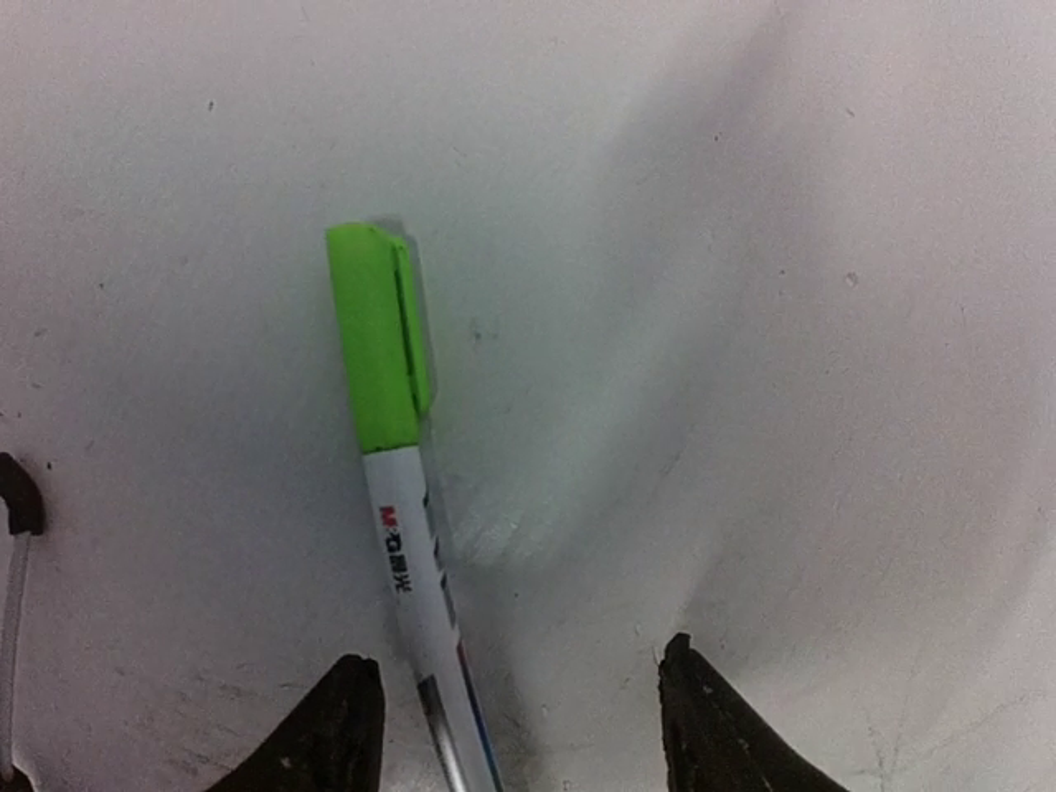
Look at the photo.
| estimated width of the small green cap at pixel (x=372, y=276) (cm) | 1.4 |
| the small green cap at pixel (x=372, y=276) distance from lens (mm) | 99 |
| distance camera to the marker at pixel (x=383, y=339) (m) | 0.098 |
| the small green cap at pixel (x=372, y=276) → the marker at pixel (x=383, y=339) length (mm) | 12 |
